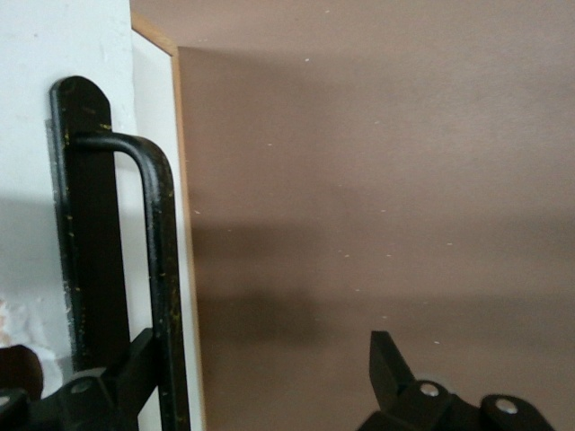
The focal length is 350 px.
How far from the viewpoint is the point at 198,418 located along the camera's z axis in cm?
30.4

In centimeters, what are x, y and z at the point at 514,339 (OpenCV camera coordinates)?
(17.3, 9.3, 26.6)

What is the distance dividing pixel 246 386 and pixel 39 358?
21.0 cm

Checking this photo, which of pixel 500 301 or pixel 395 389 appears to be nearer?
pixel 395 389

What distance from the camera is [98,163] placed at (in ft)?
0.496

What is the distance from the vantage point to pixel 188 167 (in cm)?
29.1

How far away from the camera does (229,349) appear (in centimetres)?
30.6

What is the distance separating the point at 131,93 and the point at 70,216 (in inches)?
2.88

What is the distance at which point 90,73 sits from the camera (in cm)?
15.2

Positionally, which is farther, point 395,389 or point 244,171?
point 244,171

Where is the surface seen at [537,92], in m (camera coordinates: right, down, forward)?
(0.174, -0.089, 0.243)

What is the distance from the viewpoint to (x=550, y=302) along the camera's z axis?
25.9cm

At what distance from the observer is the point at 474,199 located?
0.258 m

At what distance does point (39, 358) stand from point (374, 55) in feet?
0.875

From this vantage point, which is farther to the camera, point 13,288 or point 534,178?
point 534,178

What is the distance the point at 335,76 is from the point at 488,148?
0.408 feet

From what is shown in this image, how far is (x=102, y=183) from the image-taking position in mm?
154

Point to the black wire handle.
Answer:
[160,270]
